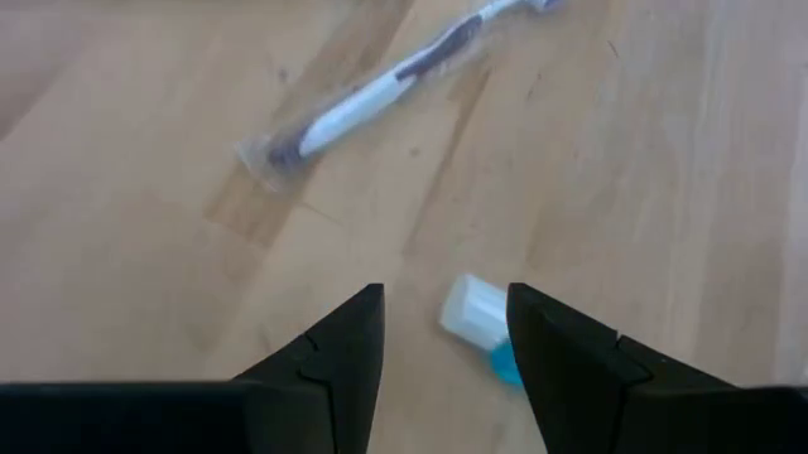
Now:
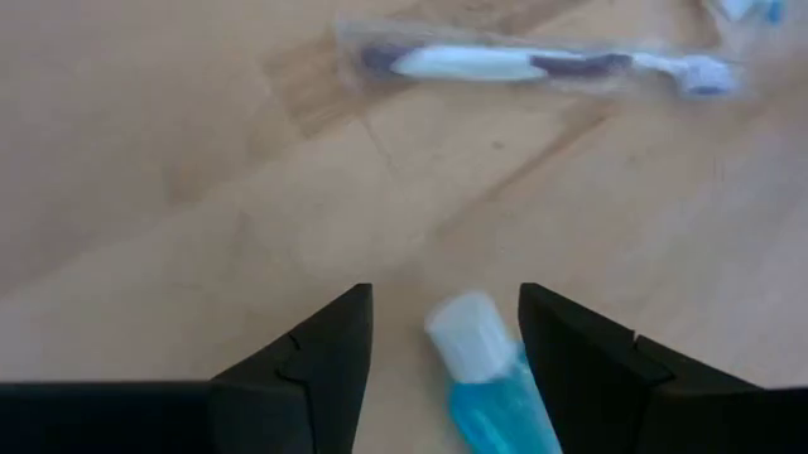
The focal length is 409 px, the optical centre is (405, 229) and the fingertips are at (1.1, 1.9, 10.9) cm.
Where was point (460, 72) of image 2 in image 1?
[350, 123]
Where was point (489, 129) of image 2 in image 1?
[399, 146]
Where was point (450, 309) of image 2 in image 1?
[451, 298]
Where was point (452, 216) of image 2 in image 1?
[413, 229]
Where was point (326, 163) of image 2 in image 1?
[294, 253]
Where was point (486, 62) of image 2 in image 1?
[365, 102]
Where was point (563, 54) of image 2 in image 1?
[420, 54]
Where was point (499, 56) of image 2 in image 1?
[372, 91]
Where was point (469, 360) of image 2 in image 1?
[485, 328]
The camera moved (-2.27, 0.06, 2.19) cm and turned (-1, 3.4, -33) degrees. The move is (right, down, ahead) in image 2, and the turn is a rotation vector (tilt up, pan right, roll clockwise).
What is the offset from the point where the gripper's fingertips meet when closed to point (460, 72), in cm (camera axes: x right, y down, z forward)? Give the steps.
In image 1: (350, 123)
Lens distortion: small
Without the rotation = (350, 123) rotated by (1, -3.4, 33) degrees = (396, 95)
Disparity in x = 396 - 460 = -64 px
Pixels from centre = 396 - 405 = -9 px
Depth = (focal length * move right - pixels from centre * move ahead) / disparity = (409 * (-2.27) - (-9) * 2.19) / (-64) = (-928.43 - (-19.71)) / (-64) = -908.72 / (-64) = 14.2 cm
Right of the camera = (x - centre x) * depth / focal length = (460 - 405) * 14.2 / 409 = 1.9 cm
Down from the camera = (y - centre y) * depth / focal length = (72 - 229) * 14.2 / 409 = -5.5 cm
From the fingertips = (right, down, depth) - fingertips = (1.9, -5.5, 14.2) - (1.1, 1.9, 10.9) = (0.8, -7.4, 3.3) cm
Is that point where the fingertips would close? no
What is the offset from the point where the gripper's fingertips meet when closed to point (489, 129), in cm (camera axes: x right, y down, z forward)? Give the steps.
In image 1: (399, 146)
Lens distortion: small
Without the rotation = (399, 146) rotated by (1, -3.4, 33) degrees = (424, 142)
Disparity in x = 424 - 489 = -65 px
Pixels from centre = 424 - 405 = 19 px
Depth = (focal length * move right - pixels from centre * move ahead) / disparity = (409 * (-2.27) - 19 * 2.19) / (-65) = (-928.43 - 41.61) / (-65) = -970.04 / (-65) = 14.9 cm
Right of the camera = (x - centre x) * depth / focal length = (489 - 405) * 14.9 / 409 = 3.1 cm
Down from the camera = (y - centre y) * depth / focal length = (129 - 229) * 14.9 / 409 = -3.6 cm
From the fingertips = (right, down, depth) - fingertips = (3.1, -3.6, 14.9) - (1.1, 1.9, 10.9) = (2.0, -5.5, 4.0) cm
Is that point where the fingertips would close? no
